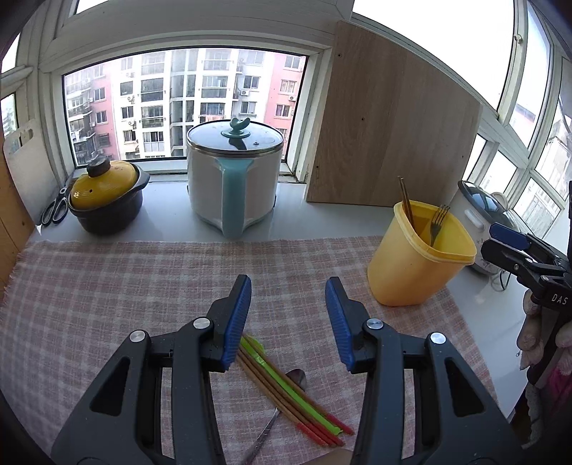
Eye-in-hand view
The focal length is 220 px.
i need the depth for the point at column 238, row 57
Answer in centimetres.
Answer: 36.7 cm.
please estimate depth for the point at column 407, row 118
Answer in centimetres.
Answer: 41.7 cm.
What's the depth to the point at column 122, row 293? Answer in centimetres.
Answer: 24.1 cm.
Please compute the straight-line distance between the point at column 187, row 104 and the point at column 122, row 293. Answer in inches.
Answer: 16.4 in.
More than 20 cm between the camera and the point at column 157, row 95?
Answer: Yes.
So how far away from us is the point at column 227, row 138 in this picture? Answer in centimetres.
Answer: 32.0 cm.
